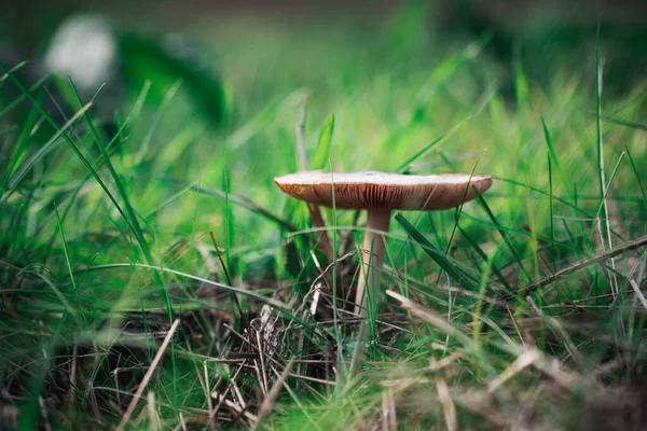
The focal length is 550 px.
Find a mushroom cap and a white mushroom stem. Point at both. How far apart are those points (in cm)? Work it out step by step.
Mushroom cap: pixel (382, 189), depth ~ 20.1 cm
White mushroom stem: pixel (372, 259), depth ~ 21.7 cm
Gap in the image plane ~ 2.7 cm
Depth gap = 21.7 - 20.1 = 1.6 cm
Straight-line distance = sqrt(gap in the image plane**2 + depth gap**2) = sqrt(2.7**2 + 1.6**2) = 3.1 cm
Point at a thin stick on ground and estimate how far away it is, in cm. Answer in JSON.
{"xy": [226, 275], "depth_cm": 20.1}
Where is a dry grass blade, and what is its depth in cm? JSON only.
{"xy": [431, 319], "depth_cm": 16.8}
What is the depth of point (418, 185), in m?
0.194
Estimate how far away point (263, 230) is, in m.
0.307
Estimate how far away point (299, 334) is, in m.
0.203
